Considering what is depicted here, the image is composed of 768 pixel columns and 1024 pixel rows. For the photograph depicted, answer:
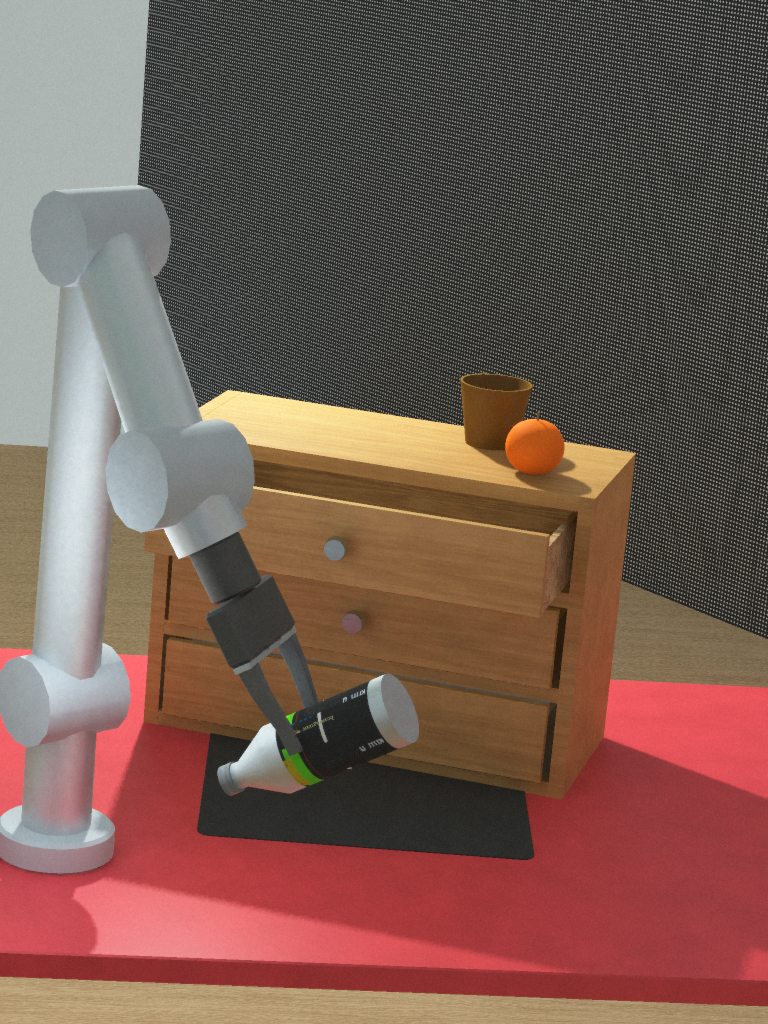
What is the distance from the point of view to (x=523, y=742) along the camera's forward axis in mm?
3366

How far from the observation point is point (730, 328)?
686.9cm

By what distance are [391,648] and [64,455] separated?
1.944 ft

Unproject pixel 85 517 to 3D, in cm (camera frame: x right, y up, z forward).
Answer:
(-30.4, -0.6, 296.0)

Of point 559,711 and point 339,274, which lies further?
point 339,274

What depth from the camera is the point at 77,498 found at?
9.686 ft

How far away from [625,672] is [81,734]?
143.09 inches

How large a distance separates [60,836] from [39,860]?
36 millimetres

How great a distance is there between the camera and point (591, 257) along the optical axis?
7201 mm

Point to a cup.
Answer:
(492, 408)

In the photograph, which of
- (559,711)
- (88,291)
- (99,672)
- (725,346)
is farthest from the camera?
(725,346)

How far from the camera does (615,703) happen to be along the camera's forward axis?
3.722 meters

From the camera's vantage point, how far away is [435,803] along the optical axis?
3332 millimetres

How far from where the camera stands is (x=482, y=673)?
3.359 meters

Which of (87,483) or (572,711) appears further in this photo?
(572,711)

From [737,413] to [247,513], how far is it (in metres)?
3.740

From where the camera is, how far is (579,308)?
23.800 ft

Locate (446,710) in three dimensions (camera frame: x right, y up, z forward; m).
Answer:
(0.073, -0.231, 3.383)
